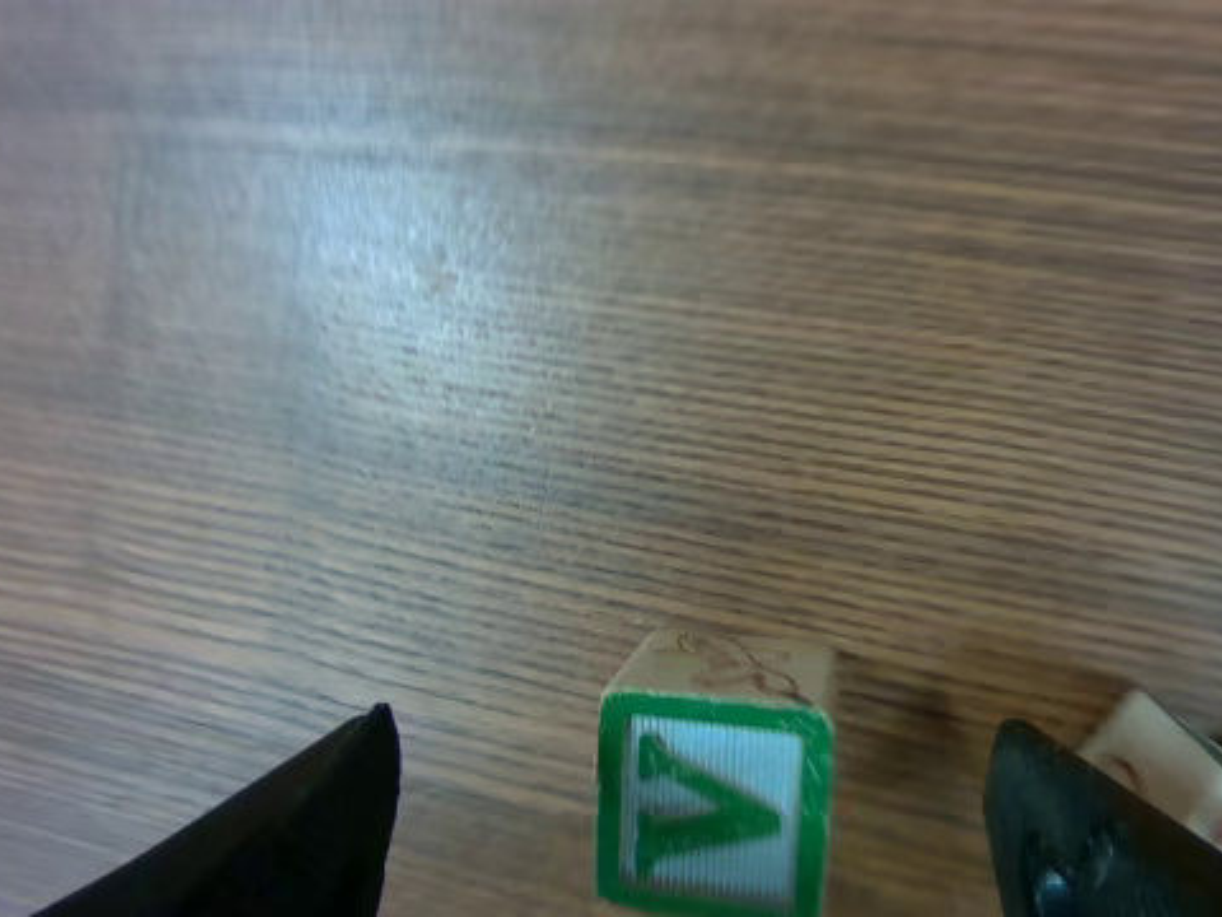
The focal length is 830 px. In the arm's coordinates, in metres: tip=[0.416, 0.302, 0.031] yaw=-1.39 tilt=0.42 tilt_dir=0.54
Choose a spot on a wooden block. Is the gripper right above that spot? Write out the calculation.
Wooden block: pixel (714, 714)
Spot straight below the gripper: (699, 736)
Error right in the picture ≈ 0.002 m
Error up in the picture ≈ 0.003 m
Picture right, in the arm's axes = (cos(yaw), sin(yaw)) = (cos(-1.39), sin(-1.39)) = (0.180, -0.984)
Picture up, in the arm's axes = (-sin(yaw), cos(yaw)) = (0.984, 0.180)
Move = error right · picture right + error up · picture up = 0.002 · (0.180, -0.984) + 0.003 · (0.984, 0.180) = (0.003, -0.001) m
New position = tip + move = (0.416, 0.302) + (0.003, -0.001) = (0.419, 0.301) m
Length of the move = √(0.003² + (-0.001)²) = 0.003 m
Lined up (within 0.02 m)? 0.003 < 0.02, so yes
